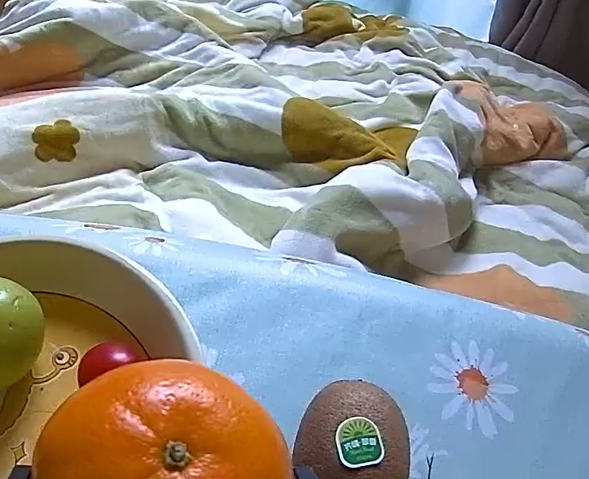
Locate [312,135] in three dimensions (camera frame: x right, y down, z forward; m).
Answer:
(0.027, -0.134, 0.638)

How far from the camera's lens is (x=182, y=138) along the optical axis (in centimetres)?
64.2

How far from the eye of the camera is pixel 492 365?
0.840 ft

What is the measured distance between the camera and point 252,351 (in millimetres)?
242

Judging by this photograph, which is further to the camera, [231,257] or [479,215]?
[479,215]

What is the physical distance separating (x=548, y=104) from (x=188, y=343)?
936 mm

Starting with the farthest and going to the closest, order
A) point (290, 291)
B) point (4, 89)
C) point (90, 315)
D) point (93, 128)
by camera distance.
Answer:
point (4, 89) > point (93, 128) > point (290, 291) > point (90, 315)

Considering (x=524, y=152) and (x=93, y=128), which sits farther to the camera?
(x=524, y=152)

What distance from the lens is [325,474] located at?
174 millimetres

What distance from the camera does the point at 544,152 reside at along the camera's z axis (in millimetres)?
766

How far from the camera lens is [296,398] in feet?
0.747

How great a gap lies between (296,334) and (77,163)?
47.1cm

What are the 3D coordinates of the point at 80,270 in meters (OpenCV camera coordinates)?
(-0.106, 0.013, 0.233)

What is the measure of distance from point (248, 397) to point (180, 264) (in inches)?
7.18

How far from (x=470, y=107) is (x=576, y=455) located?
1.963 ft

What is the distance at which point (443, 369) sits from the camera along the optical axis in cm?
25.0

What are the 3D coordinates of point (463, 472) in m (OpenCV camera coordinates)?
(0.087, 0.104, 0.212)

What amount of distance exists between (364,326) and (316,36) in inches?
32.86

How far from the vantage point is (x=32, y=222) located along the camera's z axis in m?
0.309

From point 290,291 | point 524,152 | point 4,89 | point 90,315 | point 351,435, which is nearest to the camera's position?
point 351,435

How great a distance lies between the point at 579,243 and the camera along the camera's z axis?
637 mm

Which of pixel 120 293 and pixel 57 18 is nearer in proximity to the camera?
pixel 120 293

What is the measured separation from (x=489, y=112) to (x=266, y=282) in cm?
63.3
